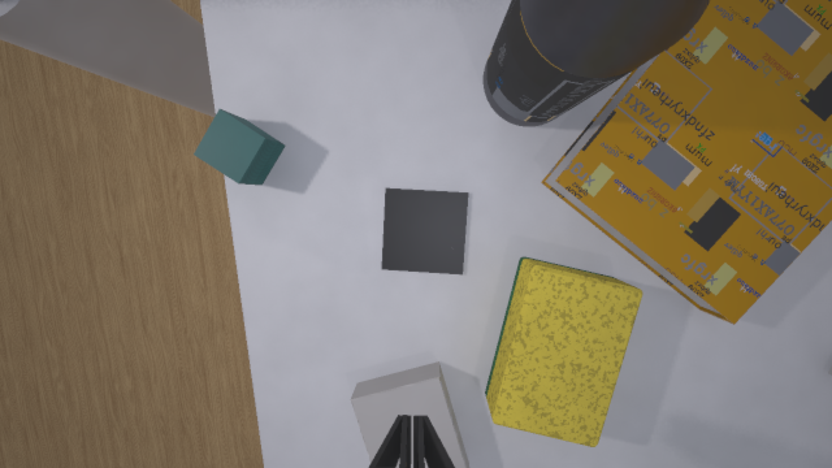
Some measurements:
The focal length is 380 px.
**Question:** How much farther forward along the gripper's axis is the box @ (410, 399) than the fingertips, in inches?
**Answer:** About 3.3 in, forward only.

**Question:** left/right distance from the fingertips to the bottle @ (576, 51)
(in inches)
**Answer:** Just about 2.1 in to the right.

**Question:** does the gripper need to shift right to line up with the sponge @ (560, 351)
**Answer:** Yes

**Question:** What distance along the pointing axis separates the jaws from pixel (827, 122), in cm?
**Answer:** Roughly 7.8 cm ahead of the tips.

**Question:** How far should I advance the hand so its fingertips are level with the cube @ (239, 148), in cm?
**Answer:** I'd say 8.8 cm.

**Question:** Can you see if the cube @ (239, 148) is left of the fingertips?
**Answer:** Yes

